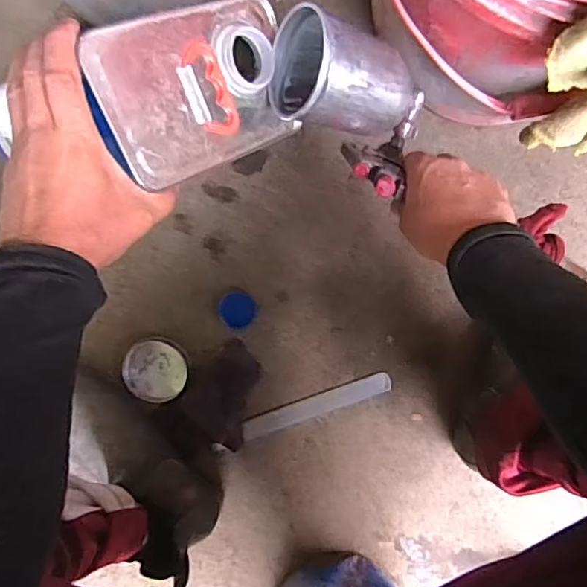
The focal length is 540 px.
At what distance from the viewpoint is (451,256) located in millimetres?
359

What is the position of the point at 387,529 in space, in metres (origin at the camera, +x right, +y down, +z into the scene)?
(0.125, 0.310, 0.667)

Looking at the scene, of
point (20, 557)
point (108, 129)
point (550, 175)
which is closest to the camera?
point (20, 557)

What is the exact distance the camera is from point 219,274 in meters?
0.674

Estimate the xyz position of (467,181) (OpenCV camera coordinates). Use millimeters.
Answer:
(131, -81, 393)

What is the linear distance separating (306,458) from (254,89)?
43.5cm

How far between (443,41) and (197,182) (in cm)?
32.4

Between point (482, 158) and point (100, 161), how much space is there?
1.474 feet

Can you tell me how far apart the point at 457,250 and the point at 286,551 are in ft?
1.656

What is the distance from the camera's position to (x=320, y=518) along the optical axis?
0.675 metres

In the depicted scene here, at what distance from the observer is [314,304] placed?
2.169 feet

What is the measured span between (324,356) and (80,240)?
361 mm

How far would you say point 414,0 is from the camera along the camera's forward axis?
0.446 metres

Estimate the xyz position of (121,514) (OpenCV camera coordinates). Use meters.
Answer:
(-0.156, 0.207, 0.505)

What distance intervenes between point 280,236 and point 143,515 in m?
0.339

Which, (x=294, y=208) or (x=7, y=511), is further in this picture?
(x=294, y=208)

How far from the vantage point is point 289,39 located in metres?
0.453

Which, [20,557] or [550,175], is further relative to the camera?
[550,175]

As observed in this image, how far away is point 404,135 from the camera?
1.633ft

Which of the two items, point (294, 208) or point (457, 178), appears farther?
point (294, 208)

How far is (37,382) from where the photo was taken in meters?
0.330

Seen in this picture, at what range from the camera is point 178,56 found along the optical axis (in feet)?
1.349

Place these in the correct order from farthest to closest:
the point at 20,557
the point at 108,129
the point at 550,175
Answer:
the point at 550,175, the point at 108,129, the point at 20,557
